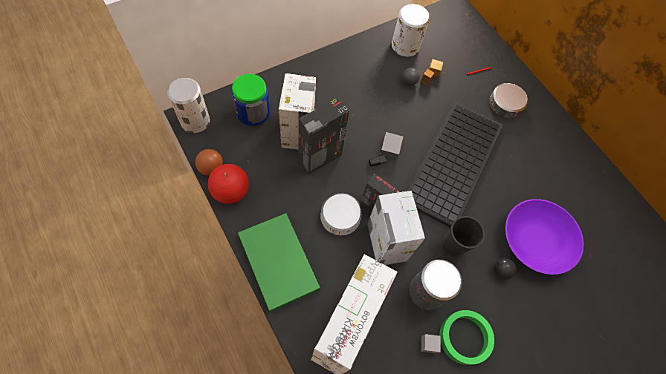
The plug at column 377, row 160 sits 102.7 centimeters from the camera.
The ball at column 410, row 76 sits 110.1 centimeters from the camera.
The box at column 395, row 228 sits 81.3 centimeters from the camera.
Point column 258, row 179 sits 100.2 centimeters from the camera.
Point column 352, row 117 sits 108.6 centimeters from the camera.
Point column 169, row 29 sits 112.4 centimeters from the camera.
A straight line from the box at column 395, row 228 to the ball at column 410, row 76 would be 45.0 centimeters long.
The distance between the camera and point column 90, row 265 comes out to 155.0 centimeters.
